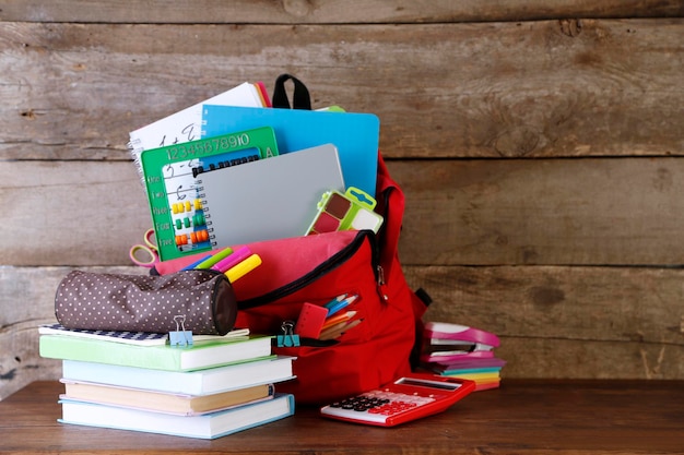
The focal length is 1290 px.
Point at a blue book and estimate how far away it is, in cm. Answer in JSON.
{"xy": [179, 422], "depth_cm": 132.5}
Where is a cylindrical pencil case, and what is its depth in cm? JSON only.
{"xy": [146, 302], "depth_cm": 132.4}
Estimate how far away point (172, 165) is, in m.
1.553
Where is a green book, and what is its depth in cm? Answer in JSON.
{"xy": [155, 352], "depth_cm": 129.1}
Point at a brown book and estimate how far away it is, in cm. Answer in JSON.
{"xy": [163, 397], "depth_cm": 132.0}
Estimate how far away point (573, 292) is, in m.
1.777
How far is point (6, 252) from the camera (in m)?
1.777
